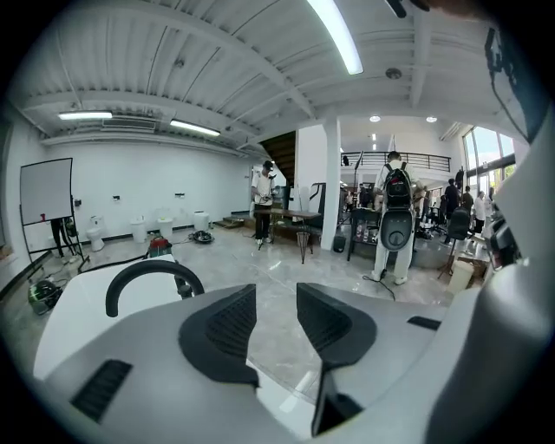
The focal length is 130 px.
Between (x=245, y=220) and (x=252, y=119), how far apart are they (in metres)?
2.999

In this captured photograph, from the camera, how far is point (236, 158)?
190.25 inches

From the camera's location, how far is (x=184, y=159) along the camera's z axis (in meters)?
3.352

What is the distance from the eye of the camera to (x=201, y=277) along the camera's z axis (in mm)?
1492

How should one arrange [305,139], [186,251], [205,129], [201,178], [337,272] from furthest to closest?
[201,178]
[305,139]
[205,129]
[186,251]
[337,272]

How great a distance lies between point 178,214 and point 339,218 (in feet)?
15.353

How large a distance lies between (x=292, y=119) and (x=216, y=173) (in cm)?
313.0

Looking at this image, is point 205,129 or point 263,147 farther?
point 263,147

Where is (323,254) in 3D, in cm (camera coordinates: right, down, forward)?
(83.8, 61.4, 232.7)

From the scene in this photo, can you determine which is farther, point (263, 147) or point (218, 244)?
point (263, 147)

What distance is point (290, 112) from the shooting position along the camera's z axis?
2.489 metres

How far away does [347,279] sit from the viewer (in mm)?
1530

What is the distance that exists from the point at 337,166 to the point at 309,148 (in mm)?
1238

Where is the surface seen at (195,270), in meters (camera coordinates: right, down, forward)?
(-1.160, 0.697, 1.603)

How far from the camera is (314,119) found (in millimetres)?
2350

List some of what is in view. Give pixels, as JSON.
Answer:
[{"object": "spout", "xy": [149, 267]}]

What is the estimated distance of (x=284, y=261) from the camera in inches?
81.30

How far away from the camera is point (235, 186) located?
502.5 centimetres
